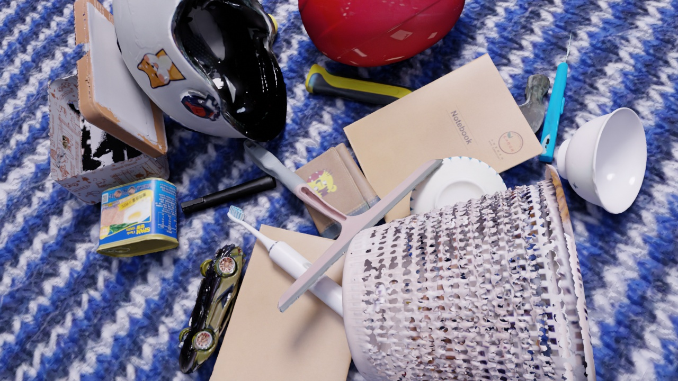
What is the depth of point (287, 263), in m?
0.55
